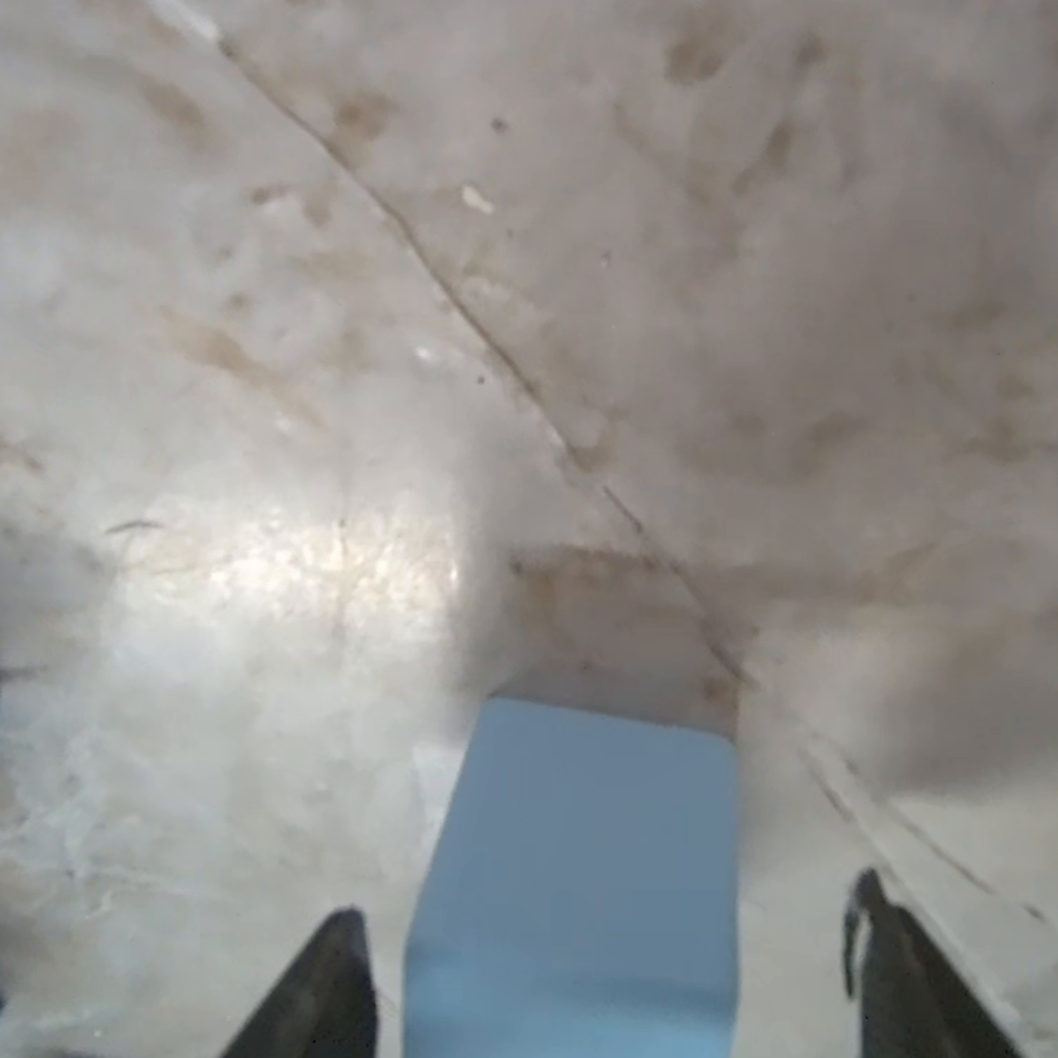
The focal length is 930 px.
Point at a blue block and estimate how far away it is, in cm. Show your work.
Position in the image: (551, 944)
Edges: (413, 920), (737, 976)
Size in pixels = √((737 - 413)² + (976 - 920)²) = 329 px
True size ≈ 3.0 cm
Depth = focal length · true size / size in pixels = 930 · 3.0 / 329 = 8.5 cm
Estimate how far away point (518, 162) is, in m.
0.08
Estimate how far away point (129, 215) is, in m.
0.09
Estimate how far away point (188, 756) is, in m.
0.12
